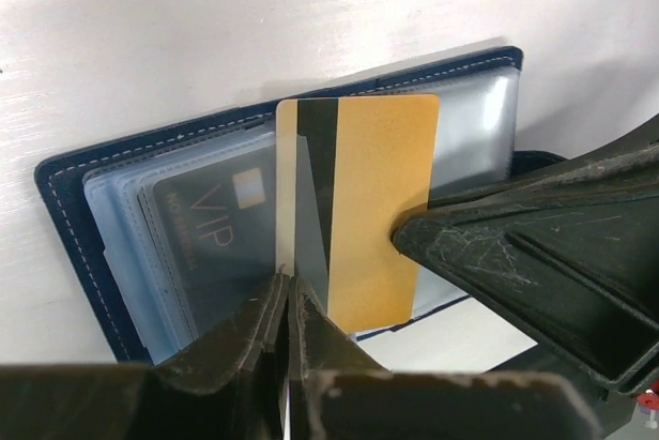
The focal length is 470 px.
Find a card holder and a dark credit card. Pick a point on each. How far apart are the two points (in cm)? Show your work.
Card holder: pixel (74, 167), depth: about 11.9 cm
Dark credit card: pixel (215, 199), depth: about 13.1 cm
Difference across the image: about 3.5 cm
Depth difference = 13.1 - 11.9 = 1.2 cm
Total distance = sqrt(difference across the image^2 + depth difference^2) = sqrt(3.5^2 + 1.2^2) = 3.7 cm
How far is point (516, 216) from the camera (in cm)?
14.1
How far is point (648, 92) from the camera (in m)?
0.208
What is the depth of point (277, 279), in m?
0.135
